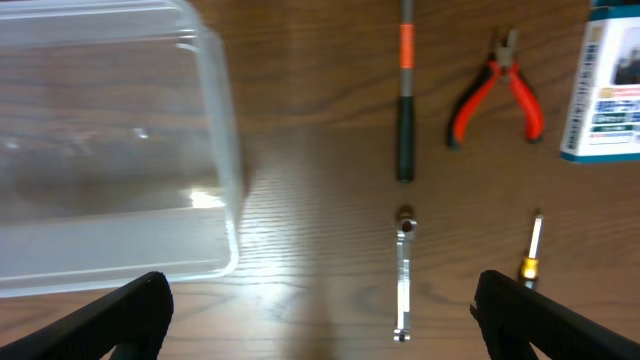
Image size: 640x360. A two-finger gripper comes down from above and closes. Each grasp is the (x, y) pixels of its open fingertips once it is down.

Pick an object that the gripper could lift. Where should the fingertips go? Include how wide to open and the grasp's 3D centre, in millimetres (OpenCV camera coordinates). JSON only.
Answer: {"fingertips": [[509, 264], [543, 259]], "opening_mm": 37, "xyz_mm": [231, 92, 355]}

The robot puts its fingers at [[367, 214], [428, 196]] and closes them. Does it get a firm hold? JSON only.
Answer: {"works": false, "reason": "misses"}

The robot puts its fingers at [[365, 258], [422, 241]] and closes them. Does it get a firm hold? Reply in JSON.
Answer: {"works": false, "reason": "slips"}

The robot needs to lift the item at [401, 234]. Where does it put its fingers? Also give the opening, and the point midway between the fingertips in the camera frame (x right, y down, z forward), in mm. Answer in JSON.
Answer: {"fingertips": [[381, 237], [429, 226]], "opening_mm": 51, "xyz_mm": [91, 56, 337]}

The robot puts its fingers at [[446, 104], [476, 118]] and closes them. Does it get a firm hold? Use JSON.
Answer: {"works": true}

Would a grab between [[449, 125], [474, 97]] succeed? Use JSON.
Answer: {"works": false, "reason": "too_narrow"}

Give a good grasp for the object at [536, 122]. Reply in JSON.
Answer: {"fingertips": [[443, 111], [530, 77]]}

